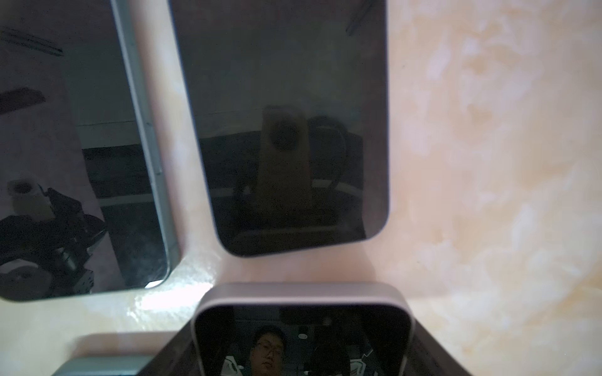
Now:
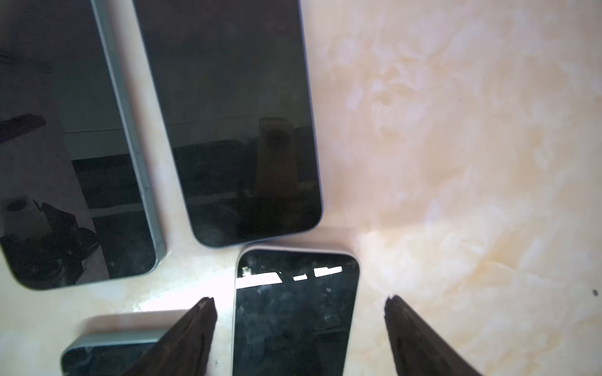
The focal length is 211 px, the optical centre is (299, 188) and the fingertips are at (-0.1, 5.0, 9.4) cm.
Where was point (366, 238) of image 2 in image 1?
[435, 251]
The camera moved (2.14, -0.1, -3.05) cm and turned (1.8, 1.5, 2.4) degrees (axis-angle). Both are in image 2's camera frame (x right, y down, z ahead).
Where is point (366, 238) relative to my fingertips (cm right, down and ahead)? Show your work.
Match in image 1: (435, 251)
Lens distortion: small
With the camera's turn undone = (435, 251) rotated by (-1.8, -1.5, -2.4) degrees = (431, 252)
Shift in x = 431 - 366 = 65 px
Pixels from centre = 431 - 299 = 132 px
Depth = (focal length × move right - pixels from centre × move ahead) / shift = (211 × 2.14 - 132 × (-3.05)) / 65 = (451.54 - (-402.6)) / 65 = 854.14 / 65 = 13.1 cm
Right of the camera ≈ 4.2 cm
Down from the camera ≈ 2.9 cm
From the fingertips = (right, down, depth) - fingertips = (4.2, 2.9, 13.1) - (-0.1, 5.0, 9.4) = (4.3, -2.1, 3.7) cm
If I closed now, would that point be between the fingertips? no
